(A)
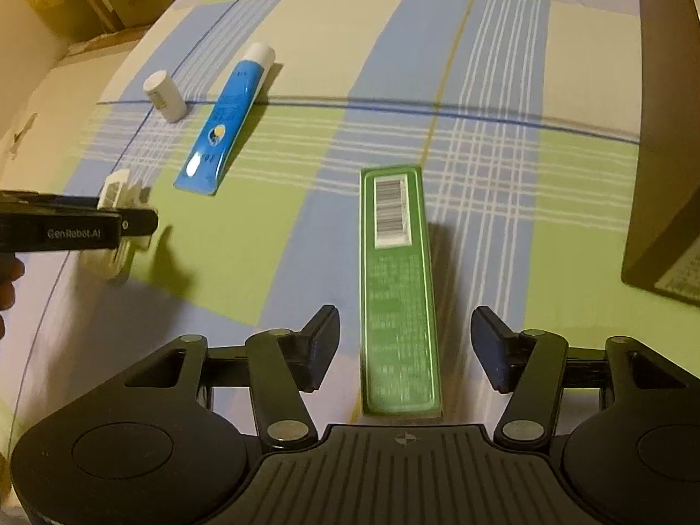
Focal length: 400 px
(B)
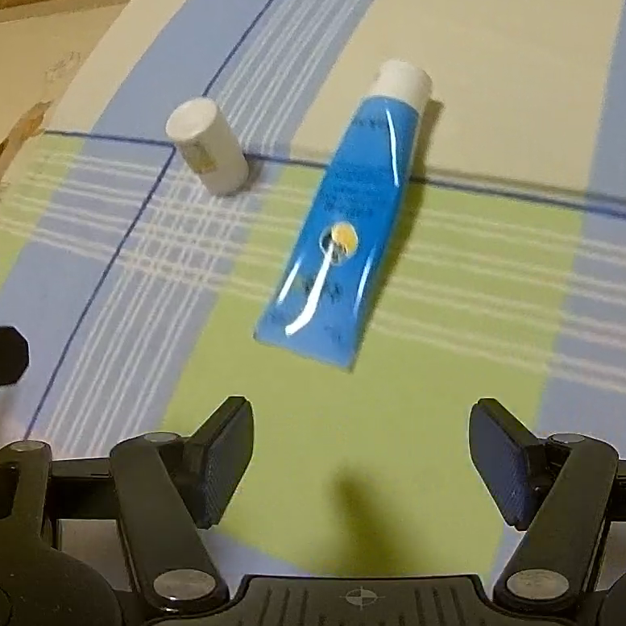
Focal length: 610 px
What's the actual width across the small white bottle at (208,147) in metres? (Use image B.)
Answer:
0.03 meters.
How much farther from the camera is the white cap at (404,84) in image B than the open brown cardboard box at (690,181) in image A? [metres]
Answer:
0.14 meters.
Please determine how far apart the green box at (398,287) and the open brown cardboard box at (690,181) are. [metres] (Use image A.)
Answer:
0.12 meters.
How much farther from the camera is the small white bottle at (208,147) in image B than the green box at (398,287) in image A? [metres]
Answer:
0.12 meters.
